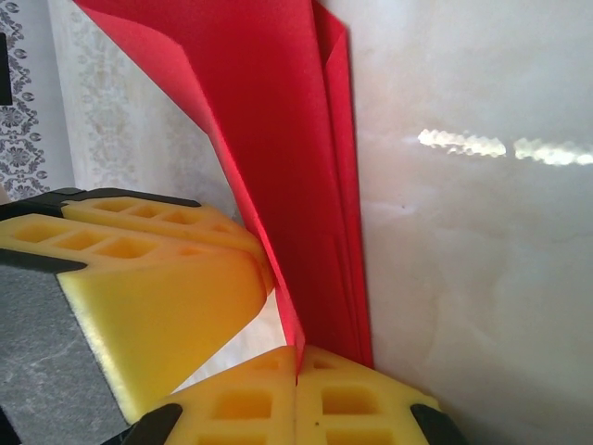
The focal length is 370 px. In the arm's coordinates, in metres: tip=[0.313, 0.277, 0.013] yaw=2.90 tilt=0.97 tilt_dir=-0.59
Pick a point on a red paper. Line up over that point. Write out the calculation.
Red paper: at (256, 69)
Spot straight below the gripper: (299, 364)
Error right in the picture ≈ 0.006 m, after correcting for the viewing angle (in raw pixels, the point is left of the landing spot)
Error up in the picture ≈ 0.068 m
Picture right, in the arm's axes = (cos(yaw), sin(yaw)) = (cos(2.90), sin(2.90)) = (-0.971, 0.239)
Picture up, in the arm's axes = (-sin(yaw), cos(yaw)) = (-0.239, -0.971)
Move = error right * picture right + error up * picture up = 0.006 * (-0.971, 0.239) + 0.068 * (-0.239, -0.971) = (-0.022, -0.065) m
Target = tip + move = (0.313, 0.277) + (-0.022, -0.065) = (0.291, 0.212) m
Distance to move = sqrt((-0.022)^2 + (-0.065)^2) = 0.069 m
Lined up already (within 0.02 m)? 0.069 >= 0.02, so no
